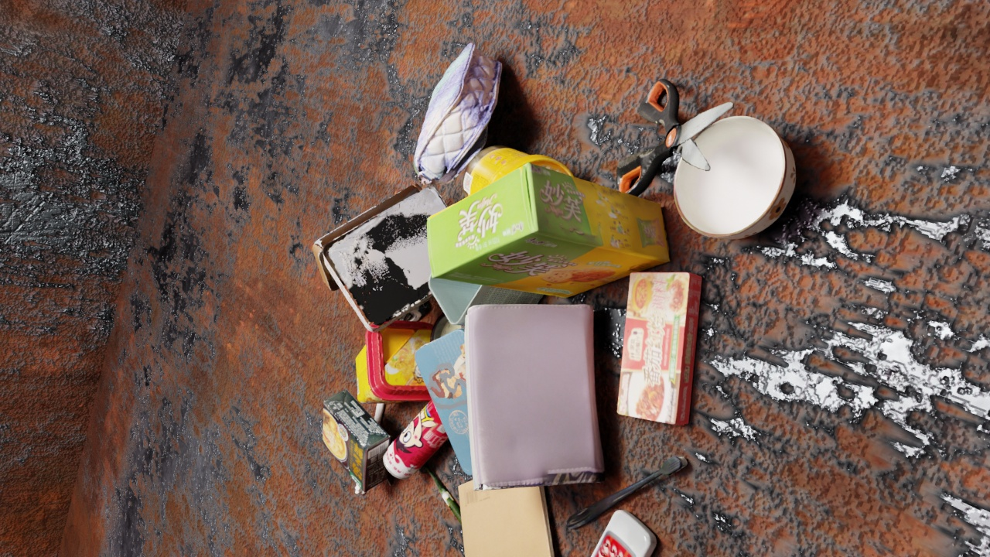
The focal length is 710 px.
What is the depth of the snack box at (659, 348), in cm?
73.4
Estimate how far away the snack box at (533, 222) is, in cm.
74.5
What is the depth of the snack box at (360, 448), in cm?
105.5
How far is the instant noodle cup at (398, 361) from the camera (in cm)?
102.8
